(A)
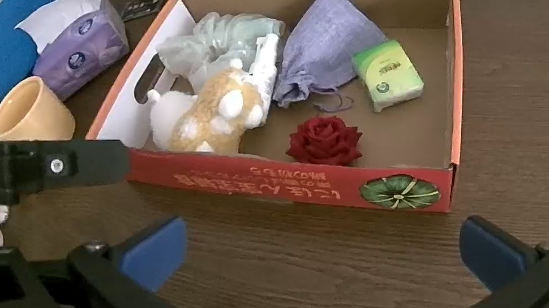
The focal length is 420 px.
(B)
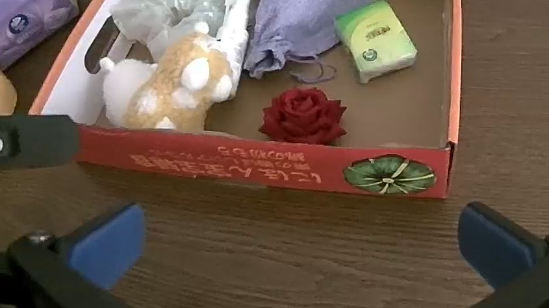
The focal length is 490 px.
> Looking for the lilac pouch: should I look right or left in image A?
left
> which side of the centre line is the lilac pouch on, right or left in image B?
left
